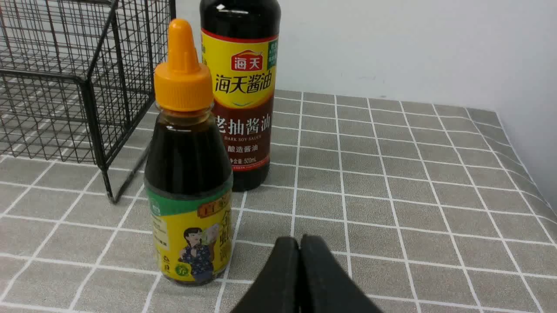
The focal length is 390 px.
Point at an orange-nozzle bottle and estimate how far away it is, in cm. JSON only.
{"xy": [187, 173], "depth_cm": 23.4}
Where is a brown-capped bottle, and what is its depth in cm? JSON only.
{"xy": [241, 95], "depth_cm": 32.3}
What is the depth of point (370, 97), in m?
0.592
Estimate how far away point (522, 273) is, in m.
0.335
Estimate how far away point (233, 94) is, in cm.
32.1
